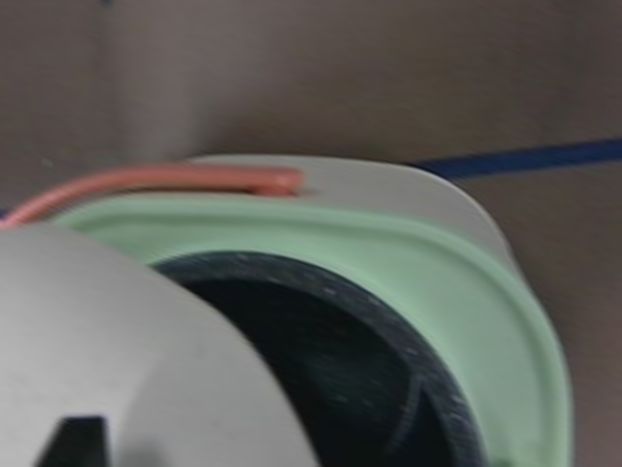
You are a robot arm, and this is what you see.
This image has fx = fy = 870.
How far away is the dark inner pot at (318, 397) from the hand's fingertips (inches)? 8.9
